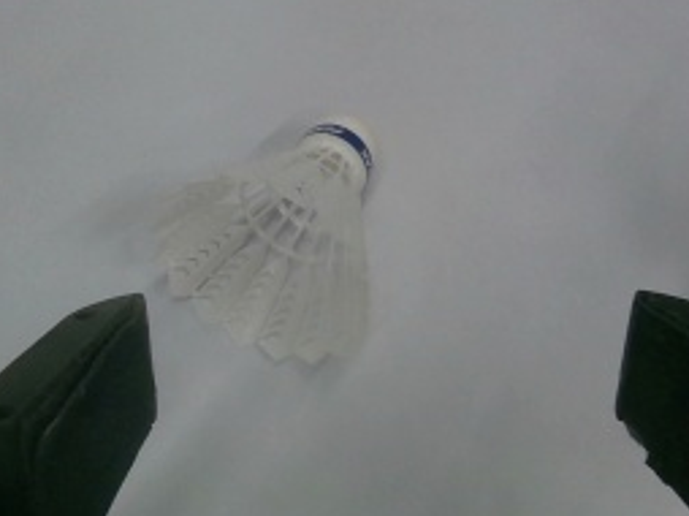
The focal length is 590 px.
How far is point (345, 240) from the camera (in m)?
0.206
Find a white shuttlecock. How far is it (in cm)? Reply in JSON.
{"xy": [288, 243], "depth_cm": 19.9}
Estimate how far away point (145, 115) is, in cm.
19.9
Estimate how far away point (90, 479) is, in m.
0.075
